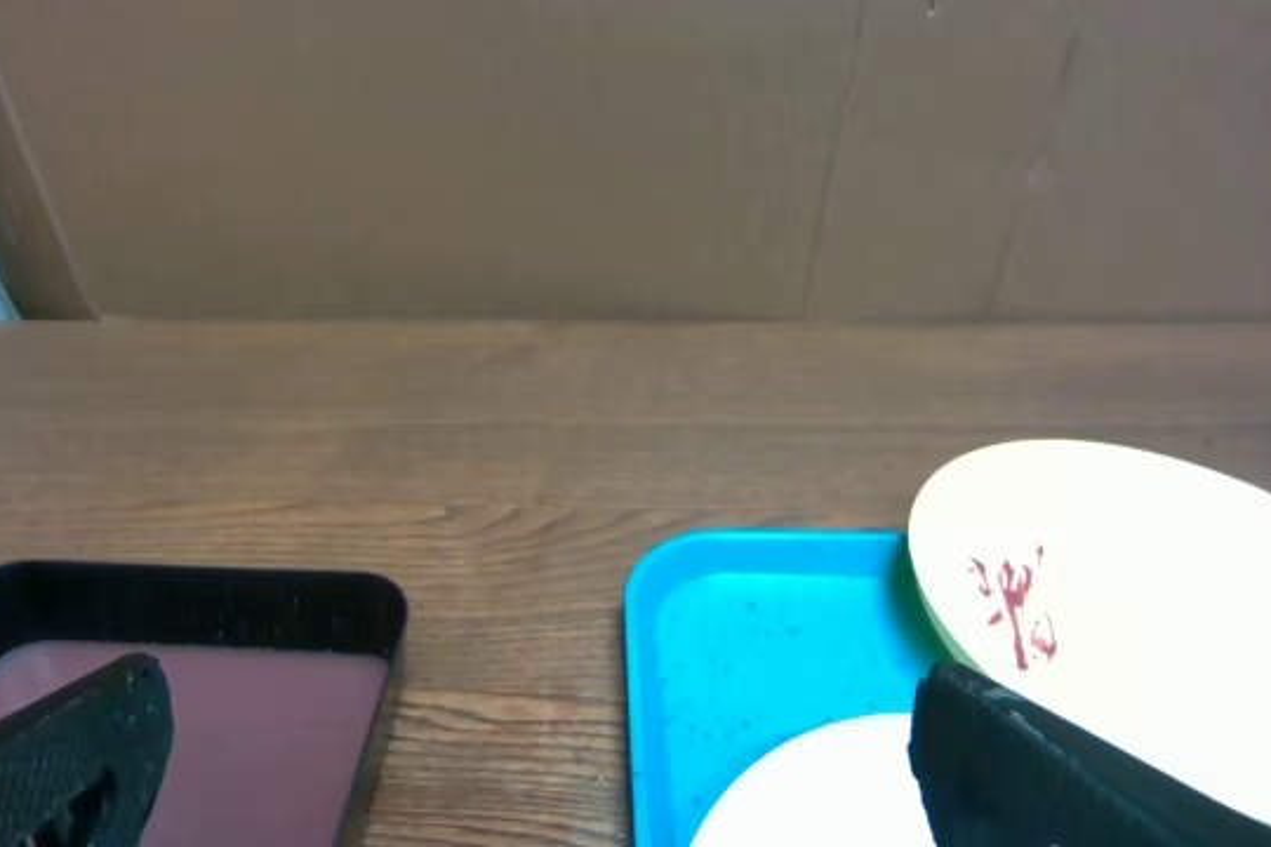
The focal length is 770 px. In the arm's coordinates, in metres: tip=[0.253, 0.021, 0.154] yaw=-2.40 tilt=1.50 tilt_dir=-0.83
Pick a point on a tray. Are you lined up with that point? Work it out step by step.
Tray: pixel (777, 627)
Spot straight below the gripper: below the picture
Offset right in the picture ≈ 0.099 m
Offset up in the picture ≈ 0.172 m
Picture right, in the arm's axes = (cos(yaw), sin(yaw)) = (cos(-2.40), sin(-2.40)) = (-0.737, -0.675)
Picture up, in the arm's axes = (-sin(yaw), cos(yaw)) = (0.675, -0.737)
Move = offset right · picture right + offset up · picture up = 0.099 · (-0.737, -0.675) + 0.172 · (0.675, -0.737) = (0.043, -0.194) m
Target = tip + move = (0.253, 0.021) + (0.043, -0.194) = (0.296, -0.173) m
Length of the move = √(0.043² + (-0.194)²) = 0.199 m
Lined up (within 0.02 m)? 0.199 ≥ 0.02, so no
